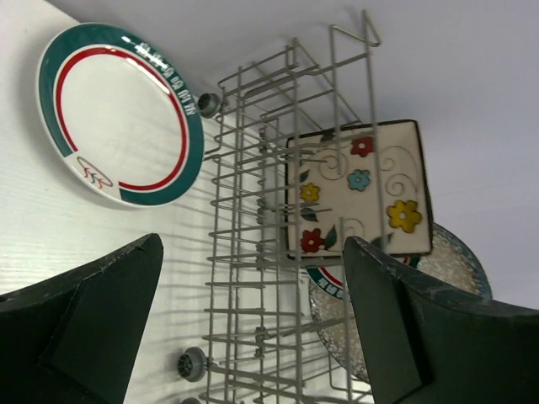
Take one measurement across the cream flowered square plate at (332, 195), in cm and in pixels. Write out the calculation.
Real size ≈ 18.8 cm
Opposite edges: (300, 191), (427, 187)
Size in the image = √((427 − 300)² + (191 − 187)²) = 127 px
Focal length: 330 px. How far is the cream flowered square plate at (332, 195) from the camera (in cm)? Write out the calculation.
Depth = focal length × real size / size in the image = 330 × 18.8 / 127 = 48.9 cm
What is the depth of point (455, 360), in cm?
6.2
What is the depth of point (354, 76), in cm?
45.6
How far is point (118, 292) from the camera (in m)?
0.106
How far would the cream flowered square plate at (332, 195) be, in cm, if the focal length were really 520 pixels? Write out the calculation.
Depth = focal length × real size / size in the image = 520 × 18.8 / 127 = 77.0 cm
